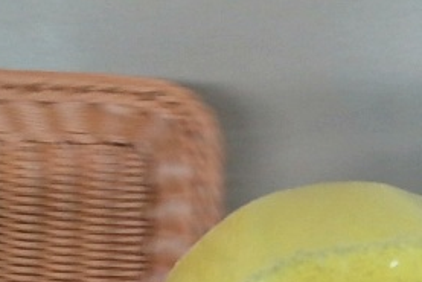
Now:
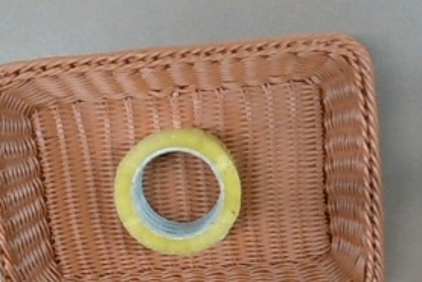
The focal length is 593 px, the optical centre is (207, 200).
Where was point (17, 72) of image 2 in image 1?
out of view
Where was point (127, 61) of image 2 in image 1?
out of view
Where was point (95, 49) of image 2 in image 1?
out of view
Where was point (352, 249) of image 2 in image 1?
out of view
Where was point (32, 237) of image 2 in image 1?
out of view
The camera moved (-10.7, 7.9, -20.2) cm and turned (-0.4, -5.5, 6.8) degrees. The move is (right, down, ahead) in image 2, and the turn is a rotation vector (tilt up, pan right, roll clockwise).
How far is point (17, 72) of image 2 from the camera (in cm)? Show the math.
Same point in image 1: out of view, so can't triangulate
Estimated depth ~ 50.1 cm
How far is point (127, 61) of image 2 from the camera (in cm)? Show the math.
Same point in image 1: out of view, so can't triangulate
Estimated depth ~ 49.8 cm
